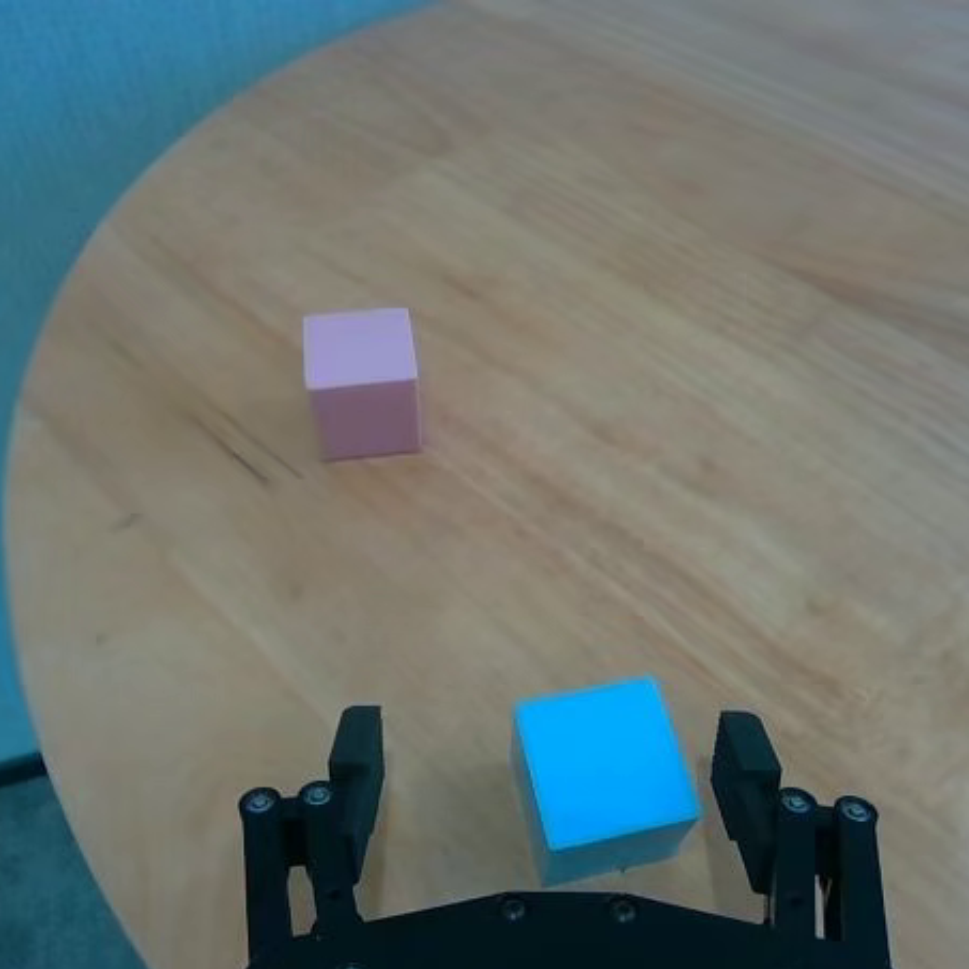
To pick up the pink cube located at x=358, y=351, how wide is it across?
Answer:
Best guess: 29mm.
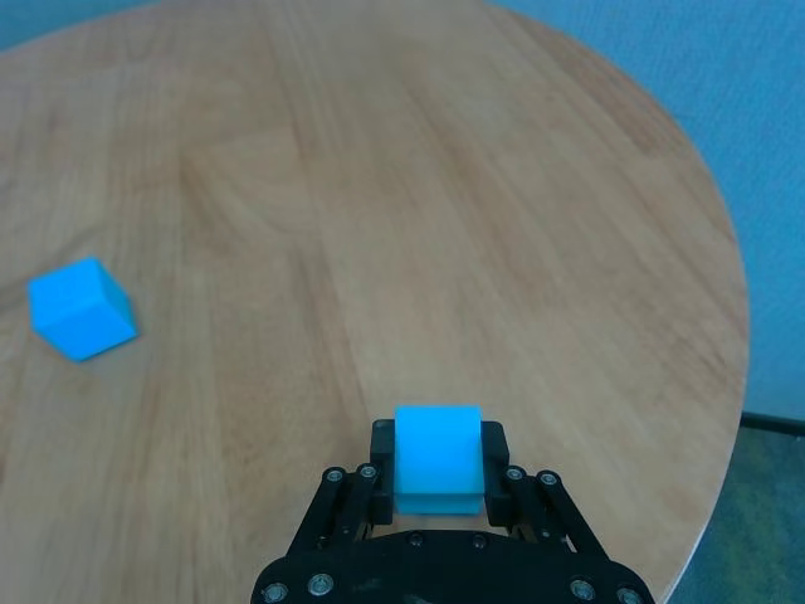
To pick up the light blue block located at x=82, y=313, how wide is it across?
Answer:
Best guess: 43mm.
